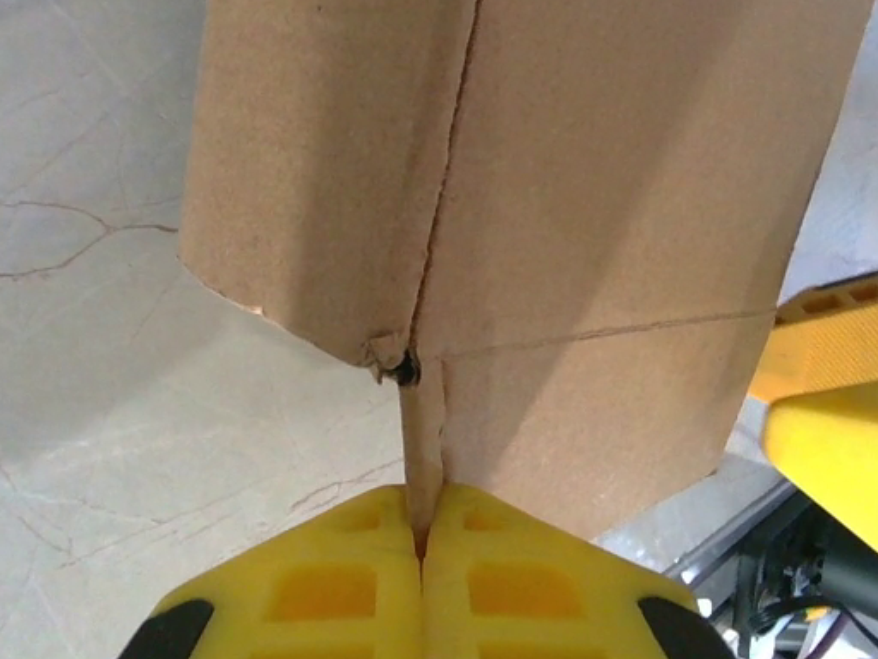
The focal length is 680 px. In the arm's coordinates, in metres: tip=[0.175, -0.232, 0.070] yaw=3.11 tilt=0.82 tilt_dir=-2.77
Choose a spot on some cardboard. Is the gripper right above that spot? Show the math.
Cardboard: pixel (518, 98)
Spot straight below the gripper: (225, 422)
Error right in the picture ≈ 0.002 m
Error up in the picture ≈ 0.056 m
Picture right, in the arm's axes = (cos(yaw), sin(yaw)) = (cos(3.11), sin(3.11)) = (-1.000, 0.032)
Picture up, in the arm's axes = (-sin(yaw), cos(yaw)) = (-0.032, -1.000)
Move = error right × picture right + error up × picture up = 0.002 × (-1.000, 0.032) + 0.056 × (-0.032, -1.000) = (-0.004, -0.056) m
Goal = tip + move = (0.175, -0.232) + (-0.004, -0.056) = (0.171, -0.288) m
Length of the move = √((-0.004)² + (-0.056)²) = 0.056 m
Lined up (within 0.02 m)? 0.056 ≥ 0.02, so no
